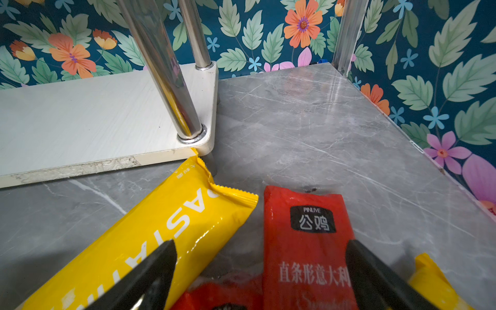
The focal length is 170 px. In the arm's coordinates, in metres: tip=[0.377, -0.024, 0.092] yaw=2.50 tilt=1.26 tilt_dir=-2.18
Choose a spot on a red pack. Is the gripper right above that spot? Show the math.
Red pack: pixel (307, 226)
Where the gripper would land: (264, 273)
Error right in the image: about 0.038 m
Error up in the image: about 0.031 m
Image right, in the arm's axes = (cos(yaw), sin(yaw)) = (cos(2.50), sin(2.50)) = (-0.801, 0.598)
Image up, in the arm's axes = (-sin(yaw), cos(yaw)) = (-0.598, -0.801)
Move = error right * image right + error up * image up = 0.038 * (-0.801, 0.598) + 0.031 * (-0.598, -0.801) = (-0.049, -0.002) m
Goal = tip + move = (0.377, -0.024) + (-0.049, -0.002) = (0.328, -0.026) m
Length of the move = sqrt((-0.049)^2 + (-0.002)^2) = 0.049 m
Lined up (within 0.02 m)? 0.049 >= 0.02, so no
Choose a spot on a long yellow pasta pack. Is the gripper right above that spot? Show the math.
Long yellow pasta pack: pixel (192, 211)
Where the gripper would land: (264, 273)
Error right in the image: about -0.048 m
Error up in the image: about 0.028 m
Image right, in the arm's axes = (cos(yaw), sin(yaw)) = (cos(2.50), sin(2.50)) = (-0.801, 0.598)
Image up, in the arm's axes = (-sin(yaw), cos(yaw)) = (-0.598, -0.801)
Move = error right * image right + error up * image up = -0.048 * (-0.801, 0.598) + 0.028 * (-0.598, -0.801) = (0.022, -0.051) m
Goal = tip + move = (0.377, -0.024) + (0.022, -0.051) = (0.399, -0.075) m
Length of the move = sqrt(0.022^2 + (-0.051)^2) = 0.056 m
Lined up (within 0.02 m)? 0.056 >= 0.02, so no
